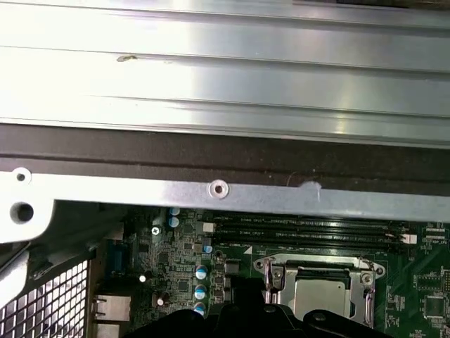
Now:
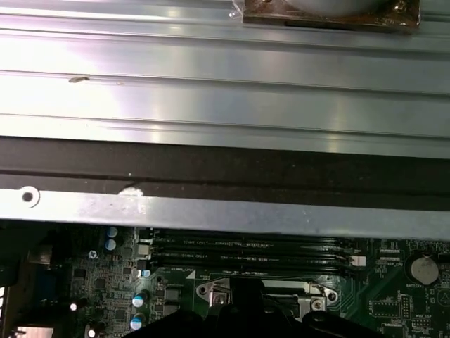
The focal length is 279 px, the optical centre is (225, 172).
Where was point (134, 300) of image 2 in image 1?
[198, 272]
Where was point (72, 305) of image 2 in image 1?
[141, 277]
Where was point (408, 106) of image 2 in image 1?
out of view
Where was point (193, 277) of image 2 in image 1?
[250, 252]
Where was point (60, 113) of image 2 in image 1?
[109, 92]
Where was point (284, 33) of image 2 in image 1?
[333, 11]
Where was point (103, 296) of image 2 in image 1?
[166, 269]
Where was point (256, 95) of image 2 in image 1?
[305, 75]
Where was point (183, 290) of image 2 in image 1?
[241, 264]
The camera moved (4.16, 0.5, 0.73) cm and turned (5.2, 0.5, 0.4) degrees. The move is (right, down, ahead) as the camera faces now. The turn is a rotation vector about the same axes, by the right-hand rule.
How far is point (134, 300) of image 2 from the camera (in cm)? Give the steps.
Match in image 1: (198, 272)
Lens distortion: small
Corrected for the turn = (198, 272) rotated by (-5.2, -0.5, -0.4) degrees = (195, 302)
Parallax in x = 195 - 134 = 61 px
Pixels from centre = 195 - 225 = -30 px
Depth = (focal length * move right - pixels from centre * move ahead) / parallax = (279 * 4.16 - (-30) * 0.73) / 61 = (1160.64 - (-21.9)) / 61 = 1182.54 / 61 = 19.4 cm
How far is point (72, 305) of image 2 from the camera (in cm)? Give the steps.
Match in image 1: (141, 277)
Lens distortion: small
Corrected for the turn = (141, 277) rotated by (-5.2, -0.5, -0.4) degrees = (136, 308)
Parallax in x = 136 - 72 = 64 px
Pixels from centre = 136 - 225 = -89 px
Depth = (focal length * move right - pixels from centre * move ahead) / parallax = (279 * 4.16 - (-89) * 0.73) / 64 = (1160.64 - (-64.97)) / 64 = 1225.61 / 64 = 19.2 cm
